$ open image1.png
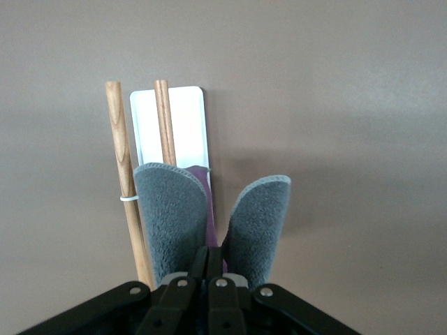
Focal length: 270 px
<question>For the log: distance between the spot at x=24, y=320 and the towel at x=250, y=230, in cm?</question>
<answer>55.7</answer>
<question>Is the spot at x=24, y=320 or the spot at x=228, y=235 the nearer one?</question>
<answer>spot at x=228, y=235</answer>
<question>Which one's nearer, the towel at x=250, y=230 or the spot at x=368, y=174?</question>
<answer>towel at x=250, y=230</answer>
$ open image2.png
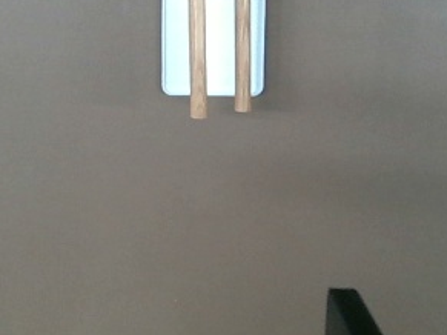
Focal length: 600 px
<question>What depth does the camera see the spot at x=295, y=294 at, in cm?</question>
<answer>68.9</answer>
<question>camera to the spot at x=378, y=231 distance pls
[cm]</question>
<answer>67.1</answer>
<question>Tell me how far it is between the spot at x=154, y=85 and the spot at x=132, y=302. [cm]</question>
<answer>24.8</answer>
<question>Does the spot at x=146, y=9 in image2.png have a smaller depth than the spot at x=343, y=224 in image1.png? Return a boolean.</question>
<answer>false</answer>
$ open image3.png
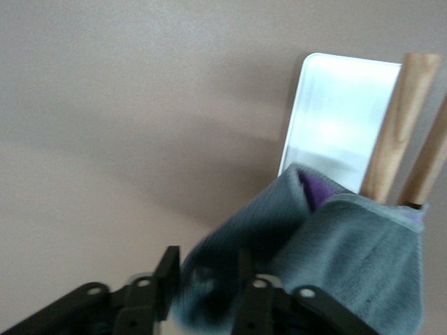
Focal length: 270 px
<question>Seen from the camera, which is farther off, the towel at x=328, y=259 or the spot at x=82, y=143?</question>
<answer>spot at x=82, y=143</answer>
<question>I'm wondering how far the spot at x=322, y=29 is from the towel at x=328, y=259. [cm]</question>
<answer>19.8</answer>
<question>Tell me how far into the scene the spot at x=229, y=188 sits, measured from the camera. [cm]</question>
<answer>30.5</answer>
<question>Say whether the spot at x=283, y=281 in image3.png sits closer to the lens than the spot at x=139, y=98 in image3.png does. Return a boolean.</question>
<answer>true</answer>
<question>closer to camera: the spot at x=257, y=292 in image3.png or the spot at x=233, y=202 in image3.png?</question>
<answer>spot at x=257, y=292 in image3.png</answer>
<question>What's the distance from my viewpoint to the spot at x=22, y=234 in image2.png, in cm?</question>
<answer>66.4</answer>
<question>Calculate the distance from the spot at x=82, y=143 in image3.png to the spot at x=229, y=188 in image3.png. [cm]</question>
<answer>17.1</answer>
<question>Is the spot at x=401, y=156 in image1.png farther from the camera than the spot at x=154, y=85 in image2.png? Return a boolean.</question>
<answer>false</answer>
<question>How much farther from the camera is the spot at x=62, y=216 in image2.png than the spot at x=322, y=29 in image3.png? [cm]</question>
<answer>42.2</answer>
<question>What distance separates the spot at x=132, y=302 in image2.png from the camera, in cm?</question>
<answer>68.8</answer>
